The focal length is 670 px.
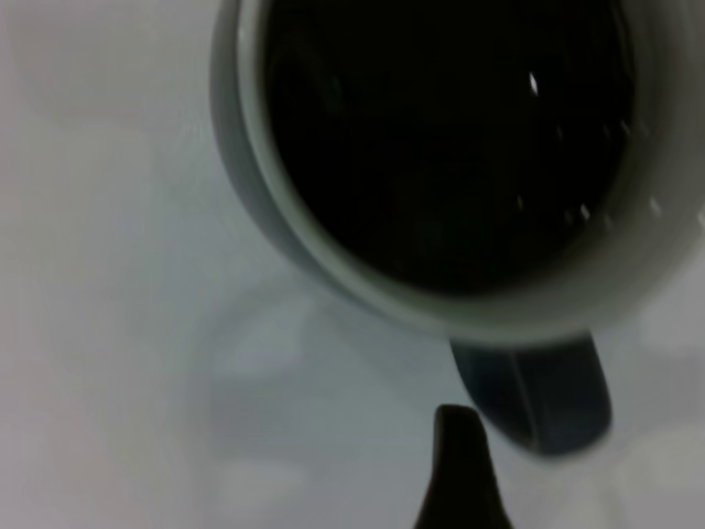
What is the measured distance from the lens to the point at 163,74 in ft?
0.64

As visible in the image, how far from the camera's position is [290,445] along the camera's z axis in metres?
0.22

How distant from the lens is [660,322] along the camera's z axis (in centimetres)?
23.0

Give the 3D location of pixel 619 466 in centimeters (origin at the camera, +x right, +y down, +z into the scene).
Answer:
(9.5, 6.9, 23.6)

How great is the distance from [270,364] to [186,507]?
5.3 cm

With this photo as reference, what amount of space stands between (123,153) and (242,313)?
0.06 meters

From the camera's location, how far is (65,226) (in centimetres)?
19.7

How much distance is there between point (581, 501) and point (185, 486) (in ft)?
0.44

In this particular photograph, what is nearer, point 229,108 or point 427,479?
point 229,108

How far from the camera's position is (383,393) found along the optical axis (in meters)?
0.22

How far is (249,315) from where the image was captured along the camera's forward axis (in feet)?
0.68

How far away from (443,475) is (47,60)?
16.1 centimetres

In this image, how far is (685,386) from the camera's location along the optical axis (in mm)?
235

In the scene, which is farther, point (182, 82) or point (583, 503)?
point (583, 503)

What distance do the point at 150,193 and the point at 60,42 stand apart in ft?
0.16

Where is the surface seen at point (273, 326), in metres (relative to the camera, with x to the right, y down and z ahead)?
(-0.023, 0.018, 0.210)

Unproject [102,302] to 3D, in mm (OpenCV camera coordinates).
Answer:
(-73, 10, 201)

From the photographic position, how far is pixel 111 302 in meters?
0.20

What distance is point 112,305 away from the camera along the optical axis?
0.662 feet

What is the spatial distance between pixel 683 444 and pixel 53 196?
0.22m

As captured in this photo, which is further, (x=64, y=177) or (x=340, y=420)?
(x=340, y=420)
